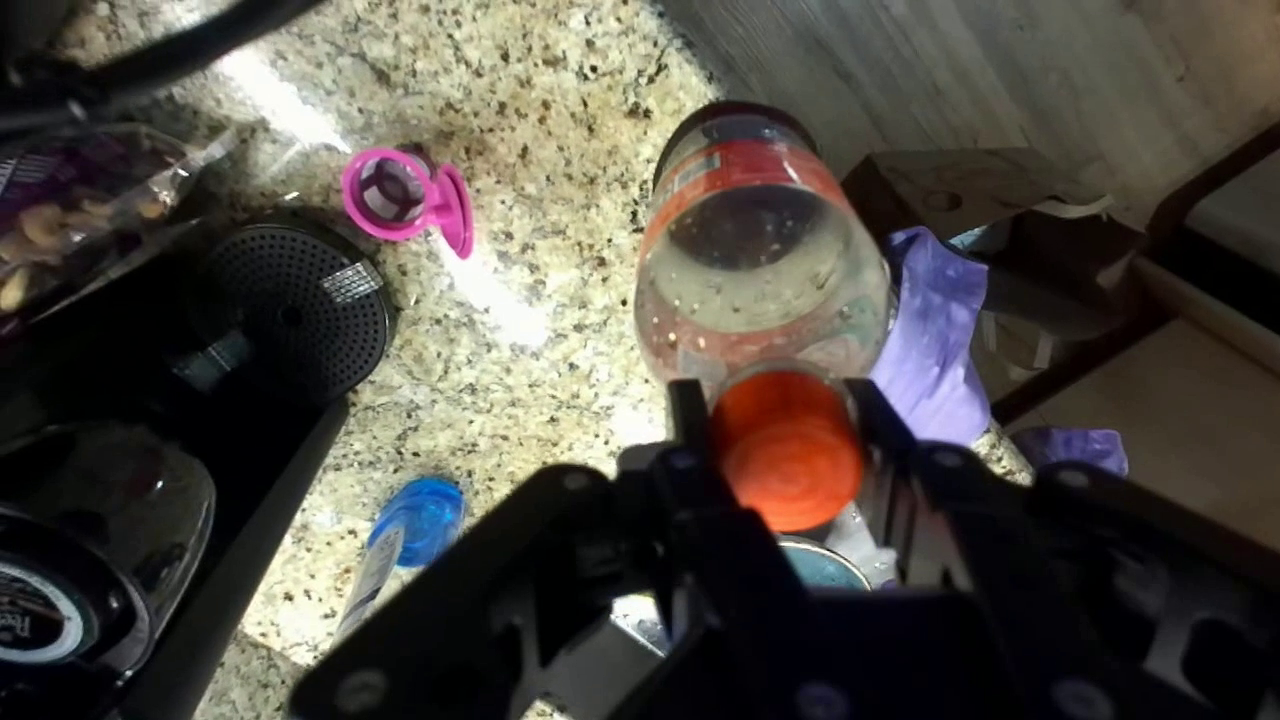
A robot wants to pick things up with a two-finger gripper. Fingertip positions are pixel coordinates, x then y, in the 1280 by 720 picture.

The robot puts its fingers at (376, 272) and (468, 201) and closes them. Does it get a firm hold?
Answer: No

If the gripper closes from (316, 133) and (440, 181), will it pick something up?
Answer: No

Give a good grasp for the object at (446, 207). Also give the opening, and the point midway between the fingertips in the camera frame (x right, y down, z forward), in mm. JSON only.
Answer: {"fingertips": [[329, 160], [494, 175]], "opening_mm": 90, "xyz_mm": [-128, -107, 404]}

